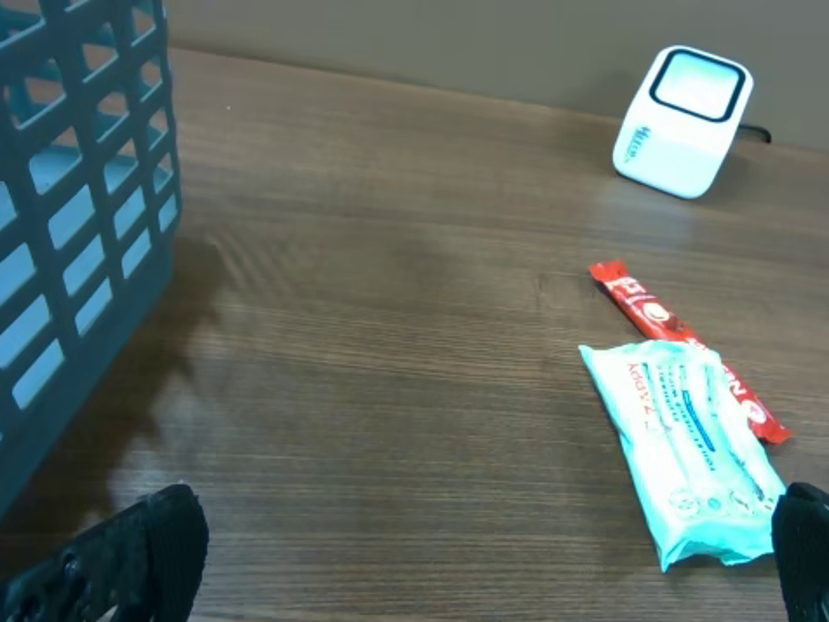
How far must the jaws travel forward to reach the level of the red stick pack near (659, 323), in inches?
roughly 9.5 in
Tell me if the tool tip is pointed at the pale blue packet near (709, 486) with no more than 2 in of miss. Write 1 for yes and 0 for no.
0
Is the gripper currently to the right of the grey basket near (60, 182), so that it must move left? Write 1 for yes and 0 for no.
1
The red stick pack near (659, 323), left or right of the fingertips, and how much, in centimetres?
10.0 cm right
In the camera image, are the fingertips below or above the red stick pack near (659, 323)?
below
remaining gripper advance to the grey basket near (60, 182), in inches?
roughly 4.7 in
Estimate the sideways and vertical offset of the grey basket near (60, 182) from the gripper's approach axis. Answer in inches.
5.8 in left, then 1.2 in up
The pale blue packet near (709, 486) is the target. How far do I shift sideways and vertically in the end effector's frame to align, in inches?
3.8 in right, then 4.3 in down
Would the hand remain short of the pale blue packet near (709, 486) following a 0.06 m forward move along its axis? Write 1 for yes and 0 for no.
1
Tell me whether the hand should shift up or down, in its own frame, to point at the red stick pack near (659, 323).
down
